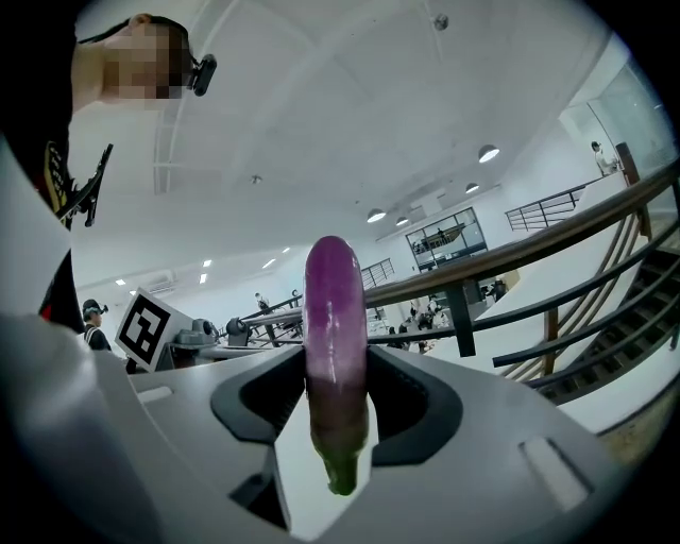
[request] Does the eggplant at pixel (335, 319) lie farther from the camera than pixel (386, 171)?
[reply] No.
[request] Is pixel (330, 133) or pixel (442, 330) the nearer one?
[reply] Pixel (442, 330).
[request] depth of pixel (489, 265)
[reply] 0.38 m.
